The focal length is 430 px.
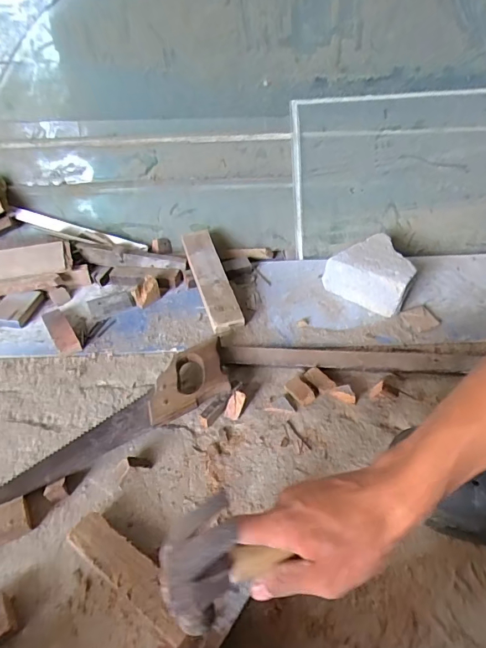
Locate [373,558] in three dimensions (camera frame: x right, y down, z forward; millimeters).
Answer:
(87, 156, 285)

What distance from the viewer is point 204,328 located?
27.54 inches

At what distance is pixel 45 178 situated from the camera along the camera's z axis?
828mm

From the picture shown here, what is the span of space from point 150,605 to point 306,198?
69.0cm

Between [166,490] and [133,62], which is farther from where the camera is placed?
[133,62]

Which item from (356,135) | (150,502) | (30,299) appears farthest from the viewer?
(356,135)

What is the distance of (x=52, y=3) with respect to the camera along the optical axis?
0.69 metres

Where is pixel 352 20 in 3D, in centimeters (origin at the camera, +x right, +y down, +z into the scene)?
(19.5, -54.1, 76.2)

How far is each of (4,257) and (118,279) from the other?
0.639ft

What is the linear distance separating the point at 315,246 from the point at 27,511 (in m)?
0.63

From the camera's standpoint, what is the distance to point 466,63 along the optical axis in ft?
2.62

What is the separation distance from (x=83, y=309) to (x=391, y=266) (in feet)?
1.69

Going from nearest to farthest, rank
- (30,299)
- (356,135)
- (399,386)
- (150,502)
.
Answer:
(150,502)
(399,386)
(30,299)
(356,135)

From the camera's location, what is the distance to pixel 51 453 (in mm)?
546

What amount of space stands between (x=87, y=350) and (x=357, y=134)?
0.63 m

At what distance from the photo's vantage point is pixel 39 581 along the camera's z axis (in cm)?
44.1

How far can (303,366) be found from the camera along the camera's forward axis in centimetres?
63.0

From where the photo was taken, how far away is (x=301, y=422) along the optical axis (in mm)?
573

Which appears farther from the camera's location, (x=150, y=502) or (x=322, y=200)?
(x=322, y=200)

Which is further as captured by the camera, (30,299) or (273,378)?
(30,299)

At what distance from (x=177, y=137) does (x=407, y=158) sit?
0.44m

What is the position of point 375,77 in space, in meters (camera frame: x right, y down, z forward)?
(0.248, -0.462, 0.803)

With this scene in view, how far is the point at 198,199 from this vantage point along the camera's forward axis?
2.685 ft
